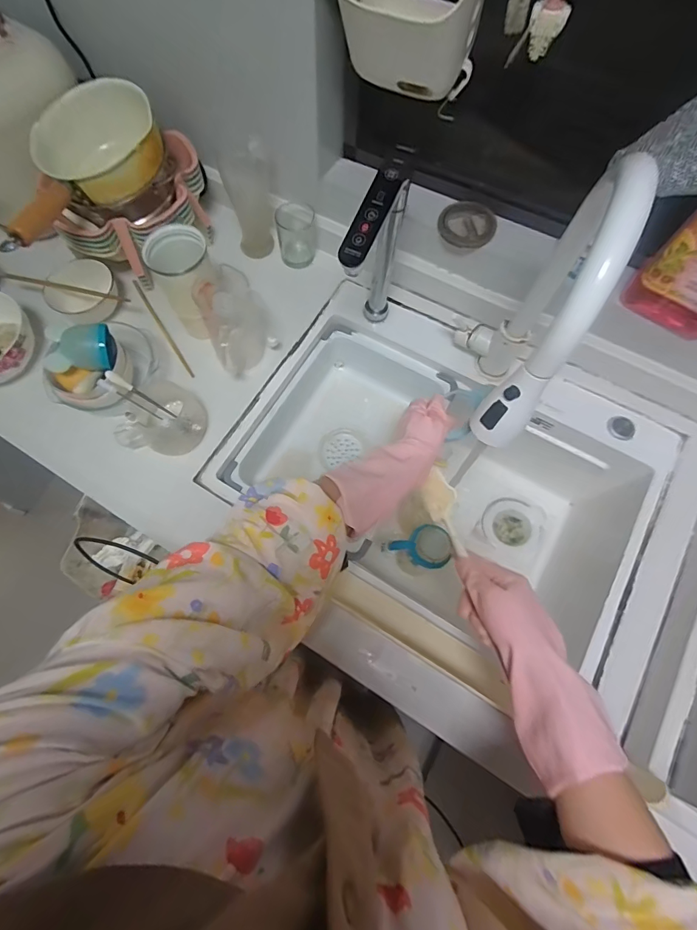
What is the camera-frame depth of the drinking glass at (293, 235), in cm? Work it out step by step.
Edge pixels: (291, 201), (299, 269)
True span parallel to the image plane ≈ 12.1 cm
Span in the image = √((299 - 291)² + (269 - 201)²) = 68 px
Focal length ≈ 410 px
Depth = focal length × true span / span in the image = 410 × 12.1 / 68 = 73.0 cm
